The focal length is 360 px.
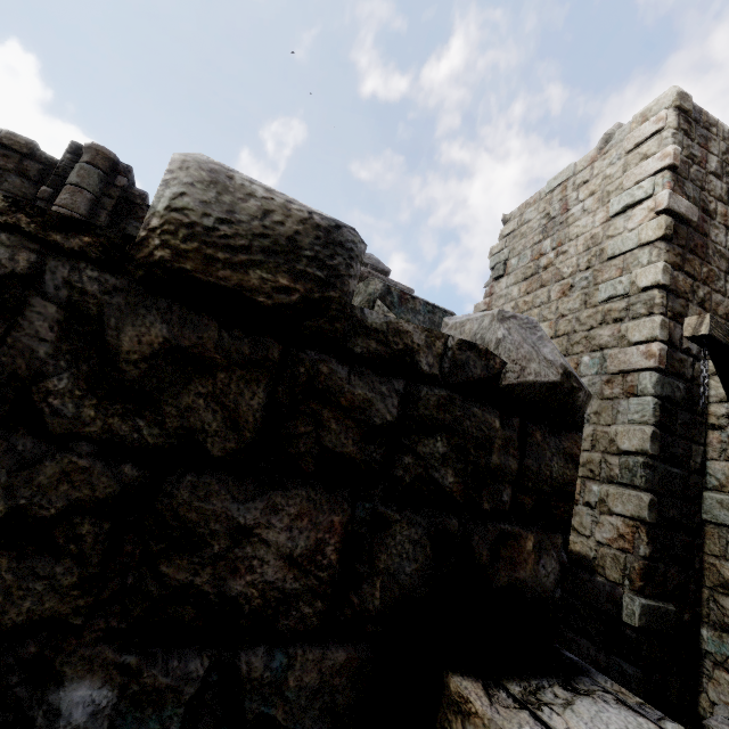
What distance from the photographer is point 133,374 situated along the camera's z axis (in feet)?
3.36

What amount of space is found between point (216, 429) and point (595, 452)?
238 inches

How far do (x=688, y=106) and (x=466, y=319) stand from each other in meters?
7.57

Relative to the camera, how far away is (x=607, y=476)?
5238 millimetres

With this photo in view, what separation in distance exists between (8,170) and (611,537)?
45.0 feet

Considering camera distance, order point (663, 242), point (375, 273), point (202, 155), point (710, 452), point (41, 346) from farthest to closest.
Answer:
1. point (663, 242)
2. point (710, 452)
3. point (375, 273)
4. point (202, 155)
5. point (41, 346)

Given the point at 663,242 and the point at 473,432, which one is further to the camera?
the point at 663,242

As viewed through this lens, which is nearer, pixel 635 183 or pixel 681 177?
pixel 681 177

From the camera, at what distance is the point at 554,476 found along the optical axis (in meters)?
1.75

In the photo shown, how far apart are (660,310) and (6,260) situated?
680 cm

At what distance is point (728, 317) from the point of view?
575cm

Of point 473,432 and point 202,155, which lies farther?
point 473,432

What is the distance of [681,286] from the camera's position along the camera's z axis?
5496mm

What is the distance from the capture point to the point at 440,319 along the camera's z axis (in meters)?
3.06

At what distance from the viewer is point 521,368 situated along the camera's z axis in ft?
5.44

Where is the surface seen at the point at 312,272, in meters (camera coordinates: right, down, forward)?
(-0.17, -0.30, 1.20)

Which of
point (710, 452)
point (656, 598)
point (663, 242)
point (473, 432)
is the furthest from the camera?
point (663, 242)

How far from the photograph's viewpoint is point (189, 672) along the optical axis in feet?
3.35

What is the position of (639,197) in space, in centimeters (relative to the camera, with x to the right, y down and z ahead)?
(456, -277, 604)

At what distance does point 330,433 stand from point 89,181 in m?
10.6

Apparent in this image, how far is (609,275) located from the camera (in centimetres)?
623

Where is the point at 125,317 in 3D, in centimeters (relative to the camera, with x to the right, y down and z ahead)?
(-67, -13, 103)

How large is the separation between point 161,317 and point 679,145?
8298 mm
